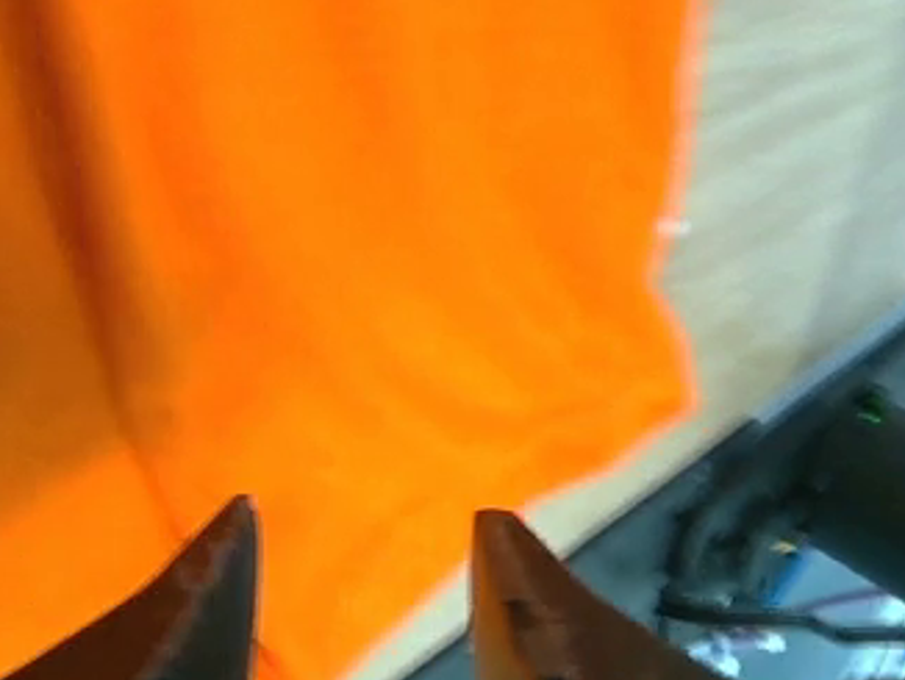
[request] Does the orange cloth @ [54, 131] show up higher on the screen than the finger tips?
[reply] yes
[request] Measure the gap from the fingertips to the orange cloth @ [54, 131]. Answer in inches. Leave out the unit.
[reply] 2.5
